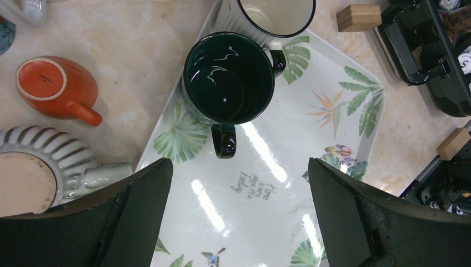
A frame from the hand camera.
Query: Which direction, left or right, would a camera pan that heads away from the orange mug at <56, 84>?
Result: right
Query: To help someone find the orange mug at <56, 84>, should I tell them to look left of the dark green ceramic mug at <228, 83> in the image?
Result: yes
